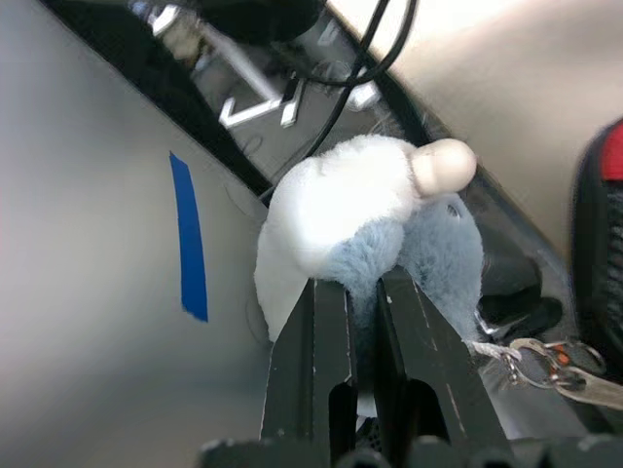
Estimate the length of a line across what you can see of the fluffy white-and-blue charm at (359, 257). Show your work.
Real size ~ 7.3 cm
Edge pixels: (254, 275), (481, 237)
Apparent size = sqrt((481 - 254)**2 + (275 - 237)**2) = 230 px
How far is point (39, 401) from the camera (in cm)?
11.0
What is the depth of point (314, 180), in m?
0.10
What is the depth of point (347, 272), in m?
0.08
